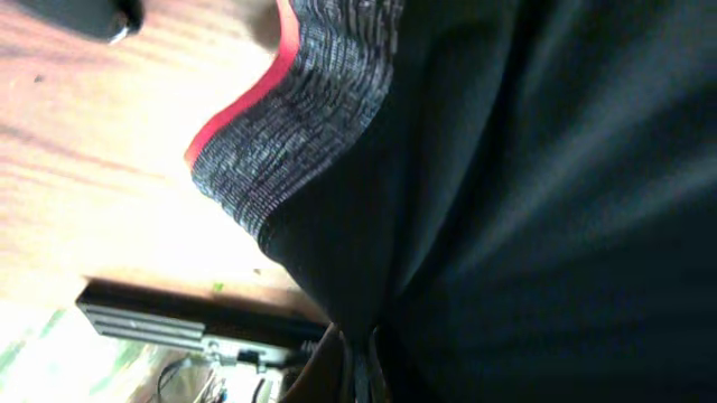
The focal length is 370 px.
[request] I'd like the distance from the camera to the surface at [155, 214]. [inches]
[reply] 9.1 in
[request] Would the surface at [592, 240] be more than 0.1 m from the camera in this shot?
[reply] yes
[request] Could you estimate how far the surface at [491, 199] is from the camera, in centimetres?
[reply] 16.2 cm
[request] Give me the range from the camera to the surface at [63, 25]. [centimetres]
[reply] 11.6 cm
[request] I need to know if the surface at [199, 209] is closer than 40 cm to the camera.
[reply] yes
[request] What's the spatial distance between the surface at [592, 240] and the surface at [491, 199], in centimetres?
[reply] 5.8 cm
